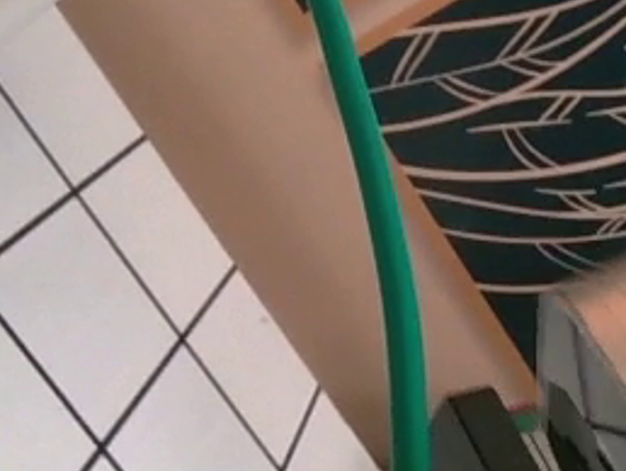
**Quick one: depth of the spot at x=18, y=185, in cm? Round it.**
approximately 49 cm

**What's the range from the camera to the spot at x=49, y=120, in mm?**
approximately 532 mm

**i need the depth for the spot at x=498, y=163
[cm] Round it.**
approximately 62 cm

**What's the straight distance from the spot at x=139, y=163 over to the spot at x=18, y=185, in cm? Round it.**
approximately 11 cm

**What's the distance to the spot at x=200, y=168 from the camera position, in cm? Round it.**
approximately 67 cm

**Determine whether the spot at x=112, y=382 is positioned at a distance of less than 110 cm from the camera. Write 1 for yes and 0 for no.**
1

